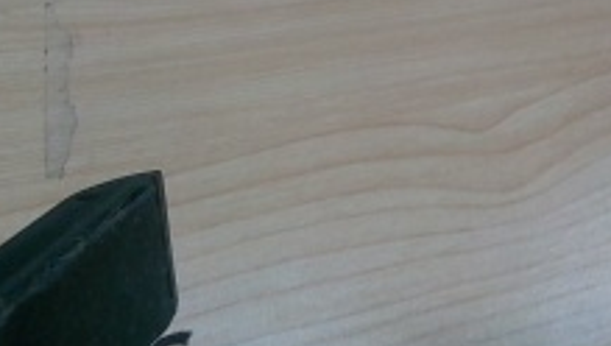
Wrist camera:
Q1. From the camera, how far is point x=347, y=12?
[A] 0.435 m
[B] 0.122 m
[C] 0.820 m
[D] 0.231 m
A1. D

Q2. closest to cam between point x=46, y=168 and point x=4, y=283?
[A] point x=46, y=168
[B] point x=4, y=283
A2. B

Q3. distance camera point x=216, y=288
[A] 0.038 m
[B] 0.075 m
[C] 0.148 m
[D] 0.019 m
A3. C

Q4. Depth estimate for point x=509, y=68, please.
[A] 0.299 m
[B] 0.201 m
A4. B

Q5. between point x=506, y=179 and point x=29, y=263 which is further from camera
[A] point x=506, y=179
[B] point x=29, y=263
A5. A

